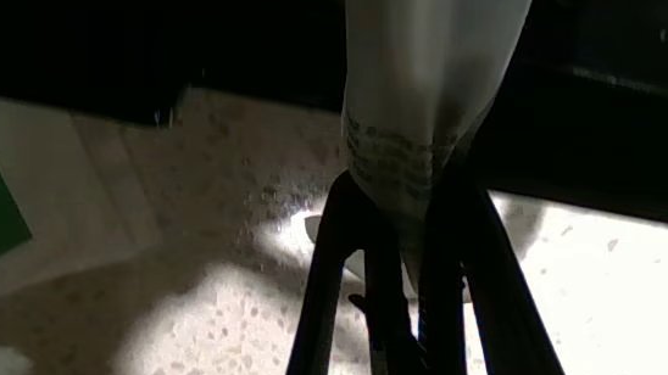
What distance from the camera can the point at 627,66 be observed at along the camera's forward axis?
6.31 inches

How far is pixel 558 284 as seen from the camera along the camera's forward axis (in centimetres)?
19.9

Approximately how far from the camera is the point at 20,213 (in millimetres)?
160

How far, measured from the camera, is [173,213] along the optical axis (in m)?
0.184

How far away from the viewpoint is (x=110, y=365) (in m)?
0.208

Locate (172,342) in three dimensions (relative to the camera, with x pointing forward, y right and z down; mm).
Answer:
(205, -41, 40)

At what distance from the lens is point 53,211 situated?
165mm

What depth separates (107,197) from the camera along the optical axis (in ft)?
0.570

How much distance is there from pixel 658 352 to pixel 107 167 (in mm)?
151

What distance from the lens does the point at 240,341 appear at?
0.674 ft

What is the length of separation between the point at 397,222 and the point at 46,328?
11.8 cm

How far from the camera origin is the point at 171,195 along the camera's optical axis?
0.181 m

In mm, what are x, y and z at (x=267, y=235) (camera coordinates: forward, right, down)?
(188, -15, 11)

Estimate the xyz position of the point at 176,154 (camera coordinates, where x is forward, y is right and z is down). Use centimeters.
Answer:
(17.5, -3.4, -0.7)

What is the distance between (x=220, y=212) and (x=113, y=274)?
0.106 feet

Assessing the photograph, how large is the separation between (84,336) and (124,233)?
0.039 m
